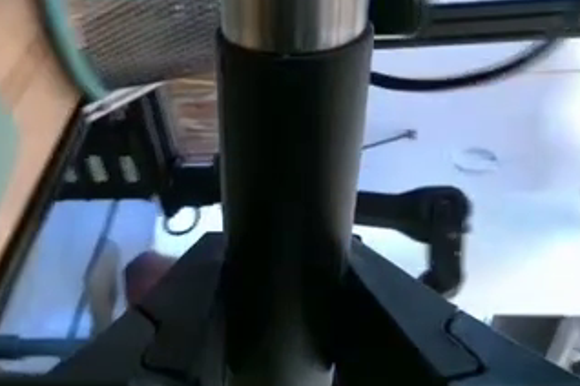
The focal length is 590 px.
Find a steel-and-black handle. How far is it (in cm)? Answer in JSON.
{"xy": [296, 40], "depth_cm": 6.6}
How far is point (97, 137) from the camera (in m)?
0.76
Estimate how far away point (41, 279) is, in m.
0.54
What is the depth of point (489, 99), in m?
3.29
